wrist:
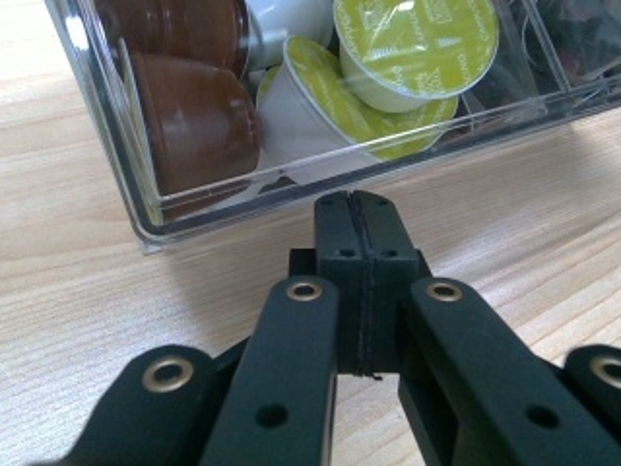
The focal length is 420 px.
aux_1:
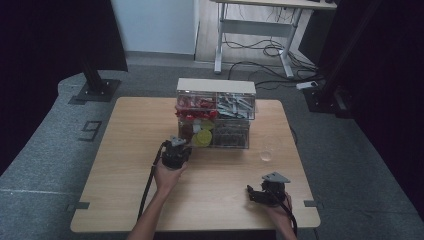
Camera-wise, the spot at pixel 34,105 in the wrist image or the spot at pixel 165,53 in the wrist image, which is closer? The spot at pixel 165,53 in the wrist image
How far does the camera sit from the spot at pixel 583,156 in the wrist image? 24.3 centimetres
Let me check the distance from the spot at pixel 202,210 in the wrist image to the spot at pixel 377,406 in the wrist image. 10.3 centimetres
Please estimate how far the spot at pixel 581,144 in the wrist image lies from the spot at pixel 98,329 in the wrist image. 27.4 centimetres
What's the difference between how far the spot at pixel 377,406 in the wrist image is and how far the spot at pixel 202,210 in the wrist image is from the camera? 5.6 centimetres
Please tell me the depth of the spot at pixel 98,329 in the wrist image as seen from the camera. 16.0 centimetres
